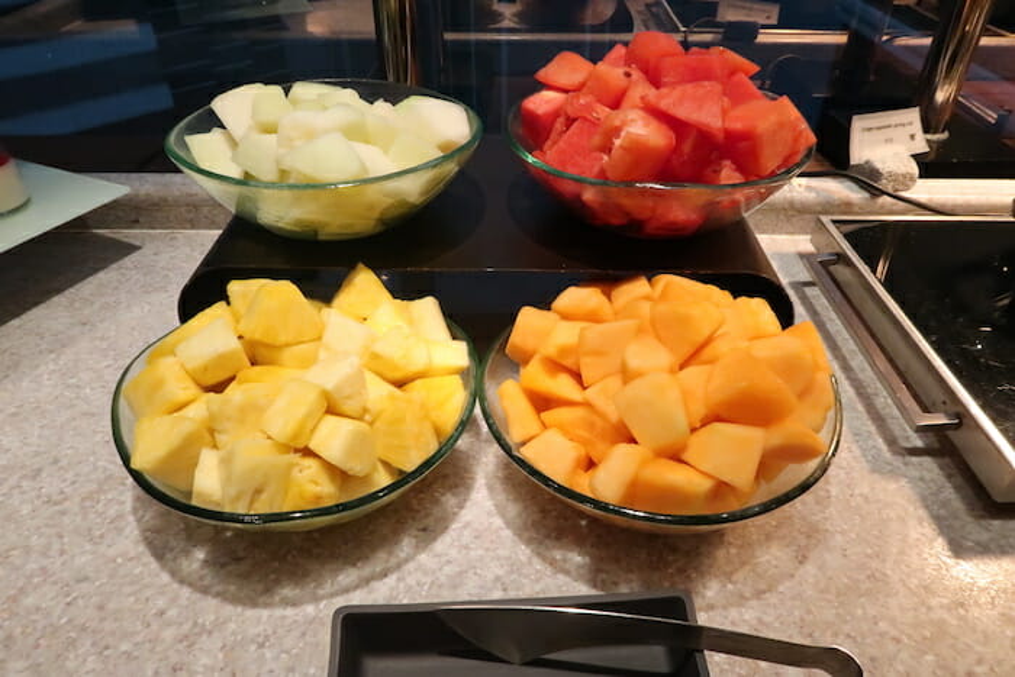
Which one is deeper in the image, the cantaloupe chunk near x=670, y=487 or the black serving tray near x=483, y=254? The black serving tray
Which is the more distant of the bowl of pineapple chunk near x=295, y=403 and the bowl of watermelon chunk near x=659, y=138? The bowl of watermelon chunk
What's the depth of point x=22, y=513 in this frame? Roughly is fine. 74 cm
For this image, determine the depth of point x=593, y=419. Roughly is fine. 69 cm
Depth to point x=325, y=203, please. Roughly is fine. 80 cm
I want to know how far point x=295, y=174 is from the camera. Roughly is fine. 78 cm
